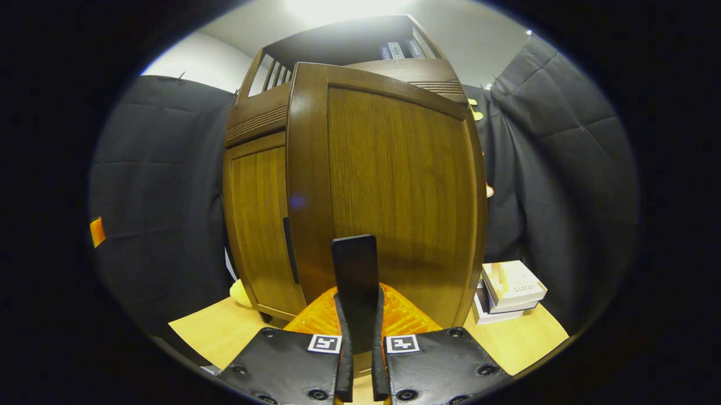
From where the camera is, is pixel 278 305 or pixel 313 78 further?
pixel 278 305

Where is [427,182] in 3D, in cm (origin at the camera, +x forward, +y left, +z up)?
(19.2, -7.3, 2.5)

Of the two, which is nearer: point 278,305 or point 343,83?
point 343,83

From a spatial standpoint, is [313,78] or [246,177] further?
[246,177]

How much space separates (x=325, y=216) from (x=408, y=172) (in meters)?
0.096

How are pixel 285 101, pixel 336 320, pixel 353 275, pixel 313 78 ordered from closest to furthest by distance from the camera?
pixel 336 320 → pixel 353 275 → pixel 313 78 → pixel 285 101

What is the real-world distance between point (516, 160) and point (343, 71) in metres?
1.143

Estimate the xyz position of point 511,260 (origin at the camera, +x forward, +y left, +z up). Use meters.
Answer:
(0.783, -0.899, -0.383)

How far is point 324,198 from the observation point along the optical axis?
0.152 meters

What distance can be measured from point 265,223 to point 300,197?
10.00 inches

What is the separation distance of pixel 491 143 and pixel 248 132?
4.164ft

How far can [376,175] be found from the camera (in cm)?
16.7

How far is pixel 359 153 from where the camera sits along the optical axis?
0.527 feet

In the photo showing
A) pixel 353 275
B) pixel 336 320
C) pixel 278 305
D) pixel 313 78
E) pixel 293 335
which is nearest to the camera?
pixel 293 335

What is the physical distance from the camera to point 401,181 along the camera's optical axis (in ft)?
0.584

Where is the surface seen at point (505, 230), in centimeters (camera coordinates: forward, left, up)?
(82.1, -83.9, -17.6)

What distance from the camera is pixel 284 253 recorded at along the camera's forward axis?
338 millimetres

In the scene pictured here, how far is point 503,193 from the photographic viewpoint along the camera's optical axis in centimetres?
86.0

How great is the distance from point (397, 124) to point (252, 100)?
413 millimetres

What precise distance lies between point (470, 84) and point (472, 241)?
1.516 metres

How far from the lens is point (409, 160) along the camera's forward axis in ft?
0.596

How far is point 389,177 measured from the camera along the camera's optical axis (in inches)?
6.81

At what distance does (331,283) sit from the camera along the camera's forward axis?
0.148m
